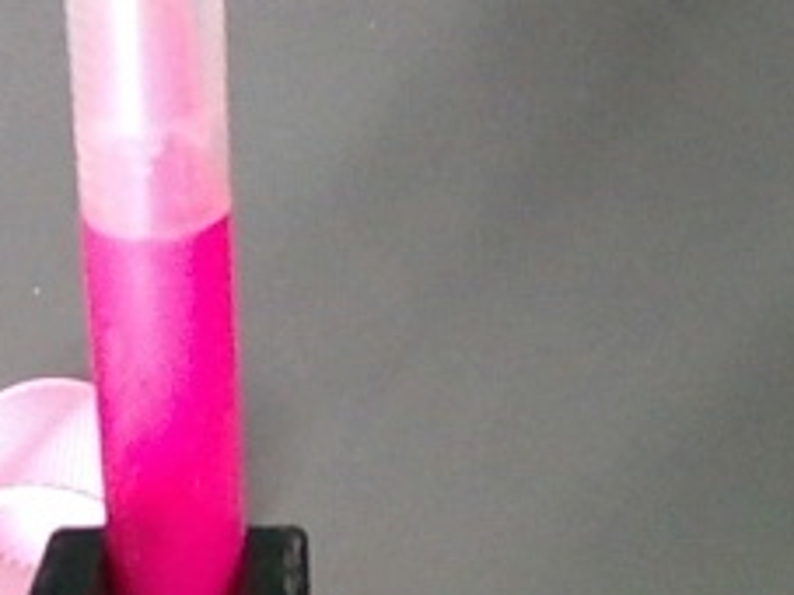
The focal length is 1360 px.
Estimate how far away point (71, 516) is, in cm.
43.0
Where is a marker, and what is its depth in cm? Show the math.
Location: (159, 348)
Edges: (98, 411), (238, 406)
Size in pixels = sqrt((238 - 98)^2 + (411 - 406)^2) = 140 px
Real size: about 1.4 cm
Distance = focal length * real size / size in pixels = 1360 * 1.4 / 140 = 13.6 cm
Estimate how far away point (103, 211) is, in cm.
13.1
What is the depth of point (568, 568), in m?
0.55
